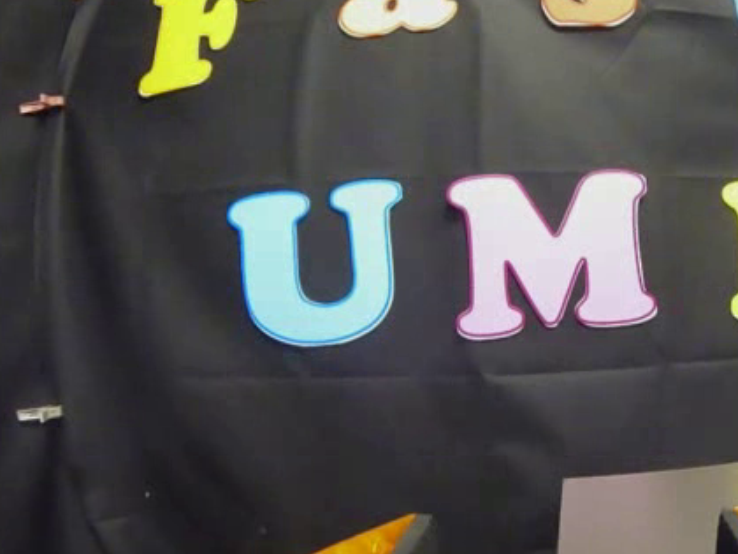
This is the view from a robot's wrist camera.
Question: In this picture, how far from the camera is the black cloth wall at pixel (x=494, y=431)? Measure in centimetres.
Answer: 94.2 cm.

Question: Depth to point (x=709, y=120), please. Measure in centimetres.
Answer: 88.6 cm.

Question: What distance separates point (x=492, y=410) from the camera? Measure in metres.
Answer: 0.944 m.

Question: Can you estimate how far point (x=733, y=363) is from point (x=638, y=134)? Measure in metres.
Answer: 0.508 m.

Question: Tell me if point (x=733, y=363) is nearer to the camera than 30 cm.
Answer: No.

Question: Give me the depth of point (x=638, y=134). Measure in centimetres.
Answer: 91.5 cm.

